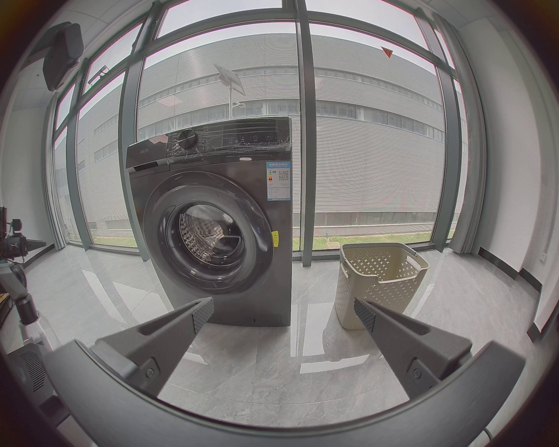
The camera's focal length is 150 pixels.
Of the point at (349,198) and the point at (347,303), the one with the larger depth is the point at (349,198).
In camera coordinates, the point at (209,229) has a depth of 49.9 centimeters.
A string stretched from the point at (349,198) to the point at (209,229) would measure 95.4 centimeters.
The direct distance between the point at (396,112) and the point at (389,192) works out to 64.3 centimeters.
